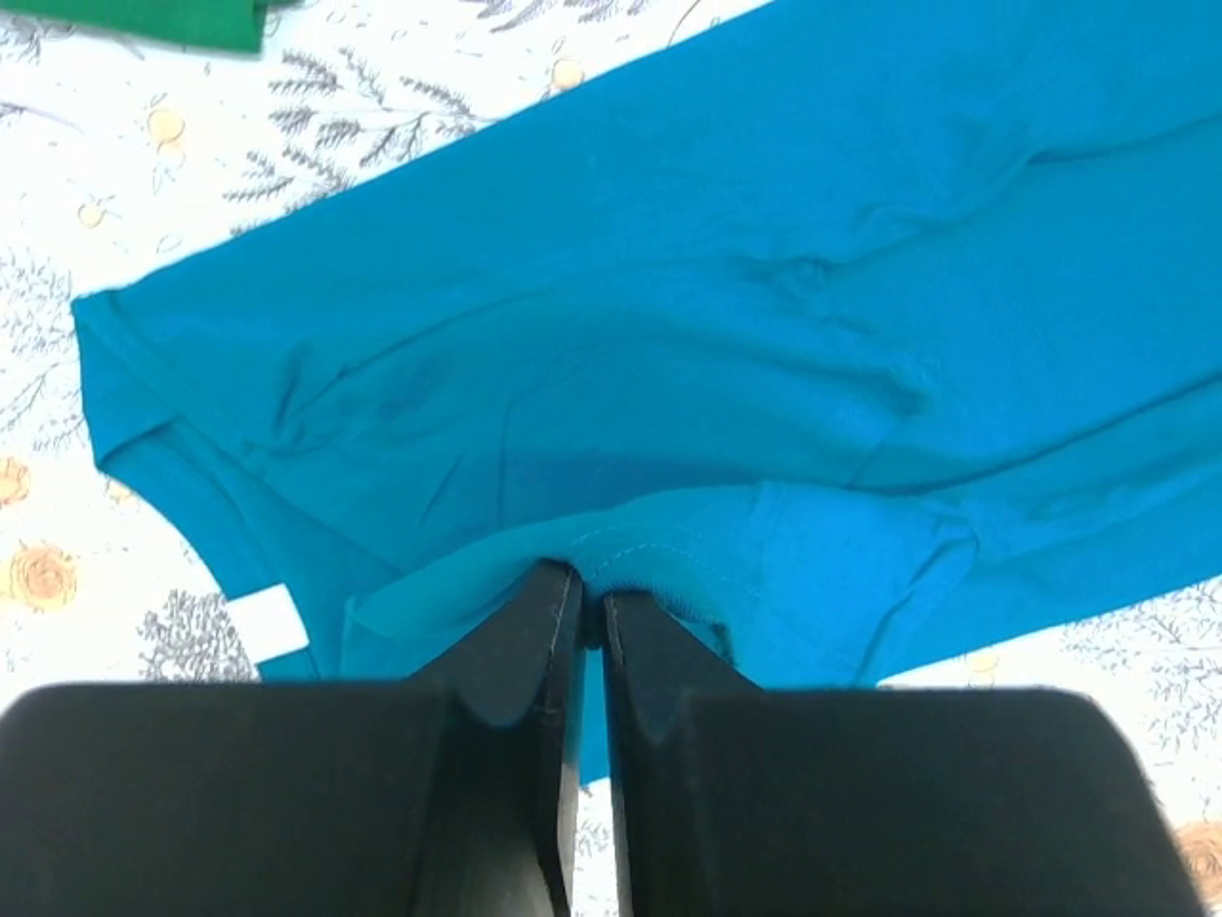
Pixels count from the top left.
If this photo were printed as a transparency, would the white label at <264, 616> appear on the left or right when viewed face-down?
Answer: Right
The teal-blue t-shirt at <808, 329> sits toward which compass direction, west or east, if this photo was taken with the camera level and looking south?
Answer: West
